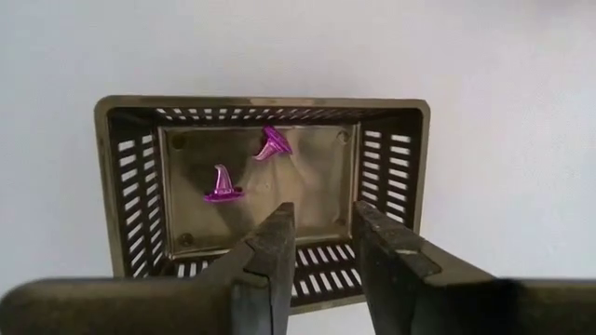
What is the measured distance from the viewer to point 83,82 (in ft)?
0.520

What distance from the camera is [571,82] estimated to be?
24.5 cm

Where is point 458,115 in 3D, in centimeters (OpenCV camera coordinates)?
(11.9, -3.8, 22.3)

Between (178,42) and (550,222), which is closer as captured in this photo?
(178,42)

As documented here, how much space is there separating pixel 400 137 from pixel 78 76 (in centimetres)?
17.6

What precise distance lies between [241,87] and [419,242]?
0.141 meters

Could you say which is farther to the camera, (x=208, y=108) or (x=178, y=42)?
(x=178, y=42)

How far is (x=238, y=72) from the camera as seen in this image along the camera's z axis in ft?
0.584

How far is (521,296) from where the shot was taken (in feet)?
0.122

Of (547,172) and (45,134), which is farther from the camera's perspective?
(547,172)

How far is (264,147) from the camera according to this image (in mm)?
187

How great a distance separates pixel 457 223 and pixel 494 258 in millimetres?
54

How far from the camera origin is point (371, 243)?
90 mm

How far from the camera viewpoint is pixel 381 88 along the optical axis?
0.203m

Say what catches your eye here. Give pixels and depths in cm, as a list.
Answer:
- black bin [130, 186]: 13.9 cm

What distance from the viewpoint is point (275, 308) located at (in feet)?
0.210

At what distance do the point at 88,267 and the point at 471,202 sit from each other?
0.270 metres

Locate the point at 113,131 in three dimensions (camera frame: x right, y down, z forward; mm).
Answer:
(-75, -15, 123)
